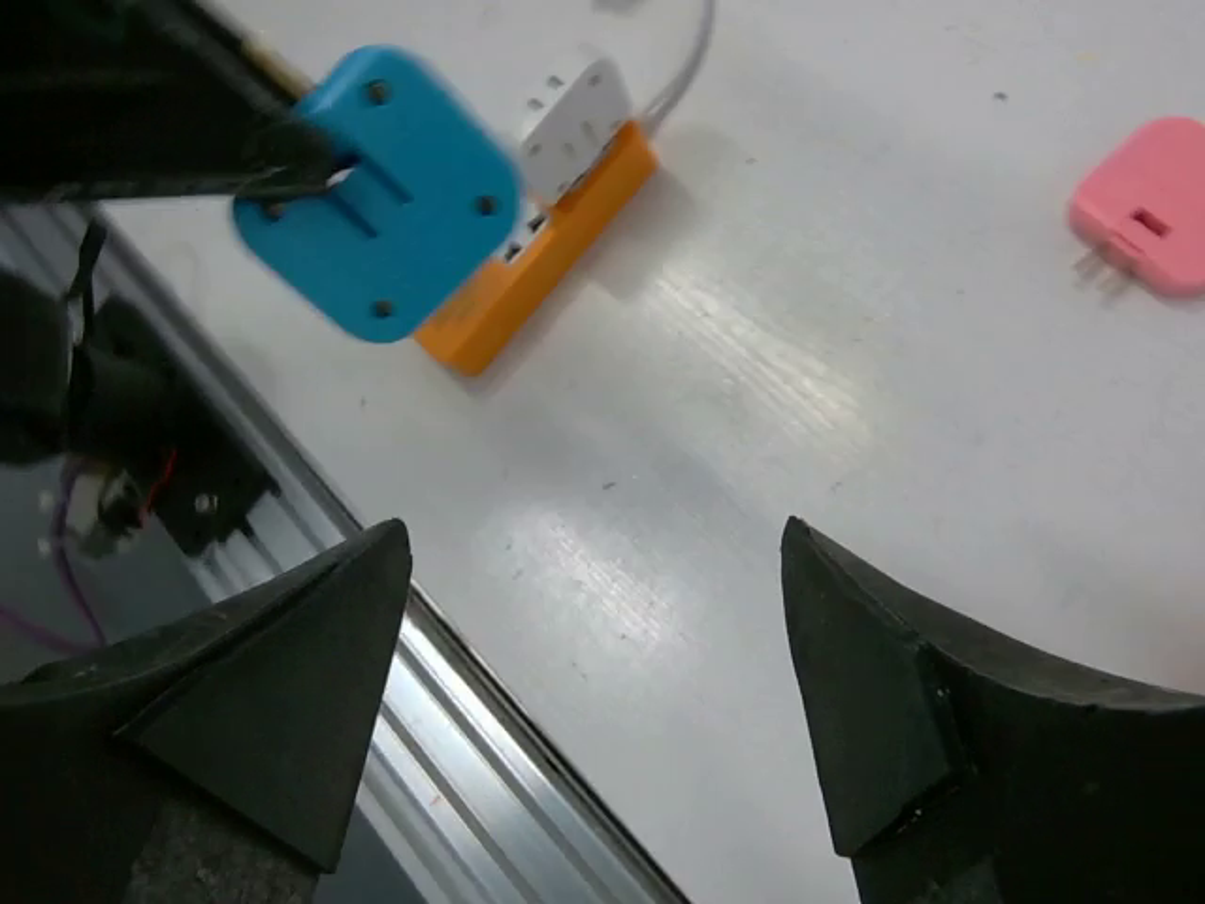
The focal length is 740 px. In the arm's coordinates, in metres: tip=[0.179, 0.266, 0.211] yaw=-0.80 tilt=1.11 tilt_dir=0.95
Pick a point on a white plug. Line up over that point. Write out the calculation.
White plug: at (575, 113)
Going straight down, the gripper lands at: (761, 576)
Gap right in the image ≈ -0.062 m
Gap up in the image ≈ 0.201 m
Image right, in the arm's axes = (cos(yaw), sin(yaw)) = (cos(-0.80), sin(-0.80)) = (0.697, -0.717)
Image up, in the arm's axes = (-sin(yaw), cos(yaw)) = (0.717, 0.697)
Move = gap right × image right + gap up × image up = -0.062 × (0.697, -0.717) + 0.201 × (0.717, 0.697) = (0.101, 0.185) m
Goal = tip + move = (0.179, 0.266) + (0.101, 0.185) = (0.280, 0.451) m
Length of the move = √(0.101² + 0.185²) = 0.211 m
Lined up before moving (within 0.02 m)? 0.211 ≥ 0.02, so no
